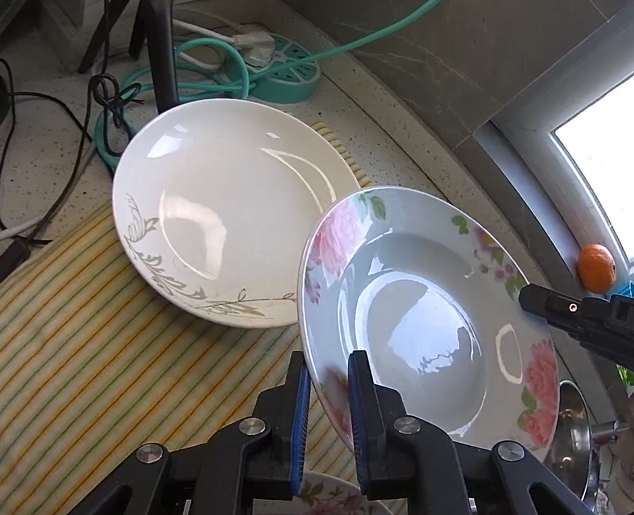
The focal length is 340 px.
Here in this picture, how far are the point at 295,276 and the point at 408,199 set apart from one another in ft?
0.312

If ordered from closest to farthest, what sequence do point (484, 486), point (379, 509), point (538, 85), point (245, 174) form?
point (484, 486) → point (379, 509) → point (245, 174) → point (538, 85)

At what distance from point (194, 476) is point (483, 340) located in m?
0.190

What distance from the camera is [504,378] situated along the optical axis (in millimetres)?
179

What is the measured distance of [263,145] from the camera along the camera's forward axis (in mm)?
257

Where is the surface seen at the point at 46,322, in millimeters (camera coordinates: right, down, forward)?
(-160, 36, 149)

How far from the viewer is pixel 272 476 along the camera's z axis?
0.208ft

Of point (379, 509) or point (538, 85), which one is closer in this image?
point (379, 509)

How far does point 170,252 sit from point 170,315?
3.9 cm

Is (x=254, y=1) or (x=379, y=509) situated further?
(x=254, y=1)

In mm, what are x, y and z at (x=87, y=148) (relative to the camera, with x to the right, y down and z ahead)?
(-199, -96, 233)

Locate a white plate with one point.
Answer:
(226, 205)

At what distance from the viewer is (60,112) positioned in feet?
0.752

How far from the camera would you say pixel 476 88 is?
0.333 metres

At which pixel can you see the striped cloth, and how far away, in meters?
[62, 348], 0.149 meters

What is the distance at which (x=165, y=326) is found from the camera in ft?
0.601

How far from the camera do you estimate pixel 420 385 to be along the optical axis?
0.538ft

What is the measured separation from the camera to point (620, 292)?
37.5cm

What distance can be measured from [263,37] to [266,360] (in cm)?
31.0
